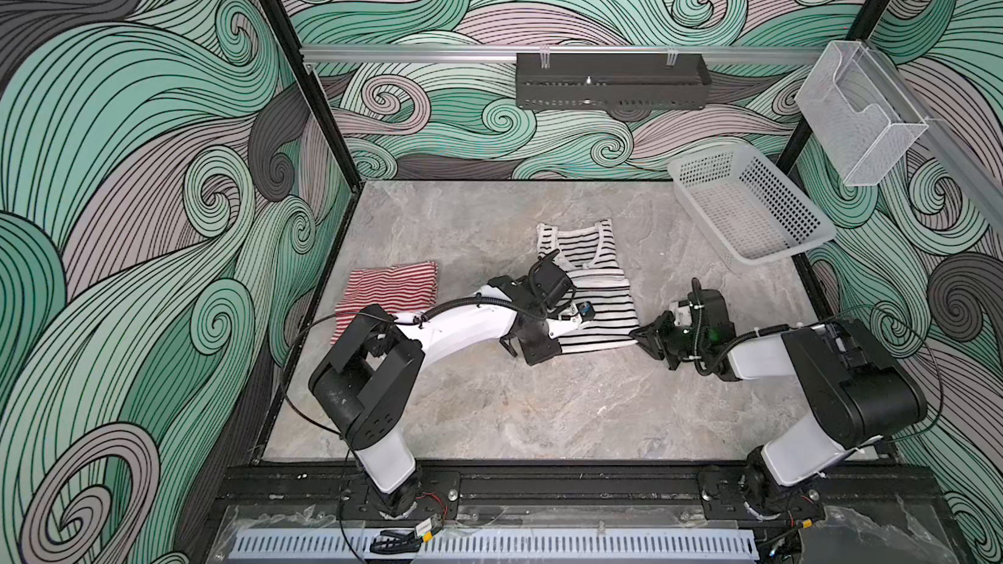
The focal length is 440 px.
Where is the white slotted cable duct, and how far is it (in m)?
(337, 545), 0.708 m
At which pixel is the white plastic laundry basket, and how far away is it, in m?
(749, 213), 1.157 m
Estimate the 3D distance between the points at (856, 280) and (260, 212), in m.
1.25
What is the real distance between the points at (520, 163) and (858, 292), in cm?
85.6
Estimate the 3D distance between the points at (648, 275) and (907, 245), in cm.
49.2
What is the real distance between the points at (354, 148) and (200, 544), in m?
0.86
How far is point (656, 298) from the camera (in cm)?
100.0
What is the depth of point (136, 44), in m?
0.60
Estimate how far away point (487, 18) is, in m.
0.93
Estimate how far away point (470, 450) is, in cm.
79.9
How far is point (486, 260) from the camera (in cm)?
106.9
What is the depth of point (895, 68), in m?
0.85
